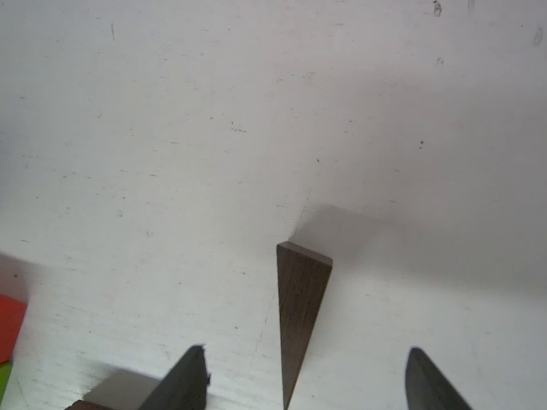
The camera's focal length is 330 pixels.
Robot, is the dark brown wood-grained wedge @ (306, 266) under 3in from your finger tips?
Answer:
yes
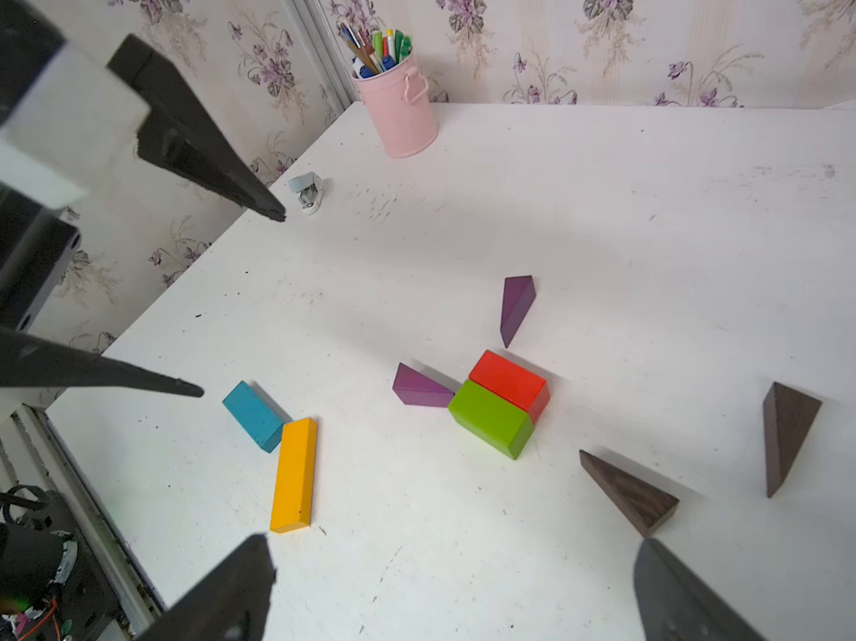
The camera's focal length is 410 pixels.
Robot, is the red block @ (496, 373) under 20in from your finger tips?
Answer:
yes
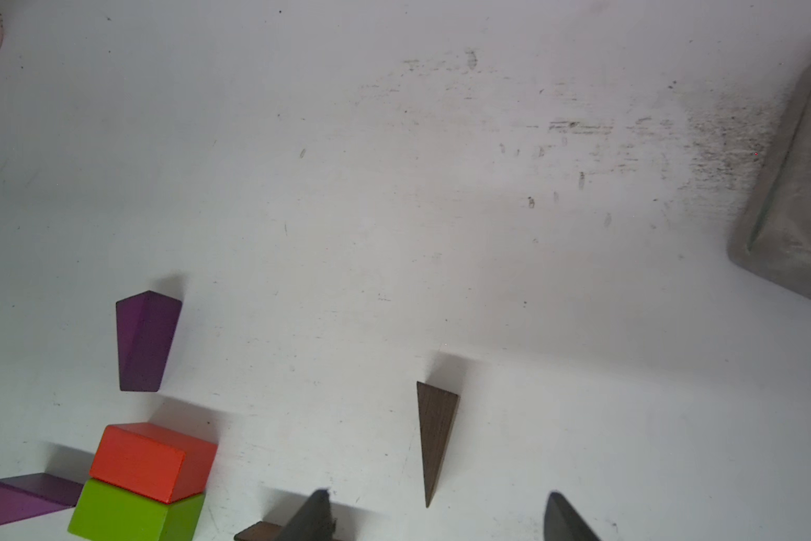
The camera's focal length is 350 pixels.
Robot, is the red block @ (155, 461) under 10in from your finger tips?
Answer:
yes
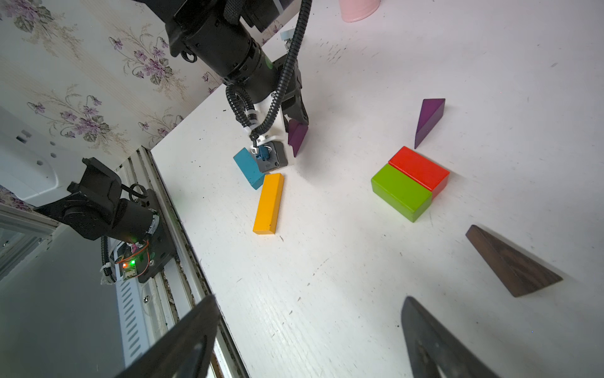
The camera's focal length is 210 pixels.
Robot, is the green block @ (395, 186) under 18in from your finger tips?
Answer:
yes
